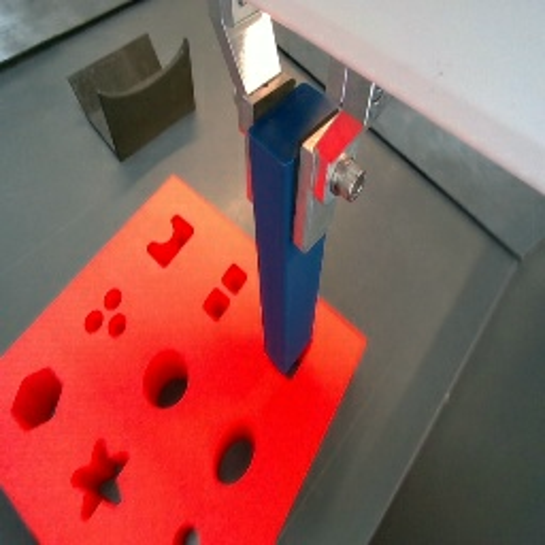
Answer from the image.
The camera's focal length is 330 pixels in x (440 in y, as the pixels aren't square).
**I'd like the distance from the camera to the point at (x=179, y=248).
A: 0.331 m
B: 1.232 m
C: 0.638 m**
A

**I'd like the distance from the camera to the point at (x=209, y=435).
A: 0.395 m
B: 0.247 m**
B

**I'd like the distance from the camera to the point at (x=531, y=139).
A: 0.106 m
B: 0.031 m
C: 0.057 m**
C

**I'd like the distance from the camera to the point at (x=273, y=69).
A: 0.196 m
B: 0.119 m**
B

**I'd like the distance from the camera to the point at (x=318, y=201).
A: 0.072 m
B: 0.117 m**
B

**I'd like the distance from the camera to the point at (x=458, y=339).
A: 1.101 m
B: 0.747 m
C: 0.344 m
D: 0.507 m**
C

**If I'm looking through this camera, how far away is the point at (x=271, y=503)?
A: 0.109 m
B: 0.231 m**
B

